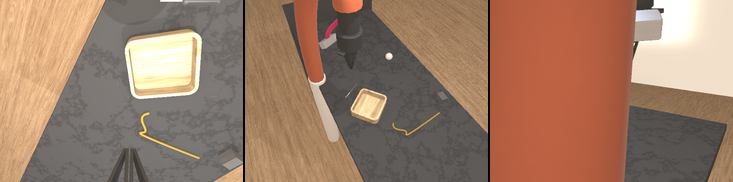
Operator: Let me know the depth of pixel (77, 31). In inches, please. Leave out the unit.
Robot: 41.3
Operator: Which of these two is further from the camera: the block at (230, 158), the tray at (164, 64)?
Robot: block
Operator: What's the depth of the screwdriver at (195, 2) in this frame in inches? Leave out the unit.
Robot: 11.5
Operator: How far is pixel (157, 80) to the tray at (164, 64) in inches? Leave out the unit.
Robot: 1.7
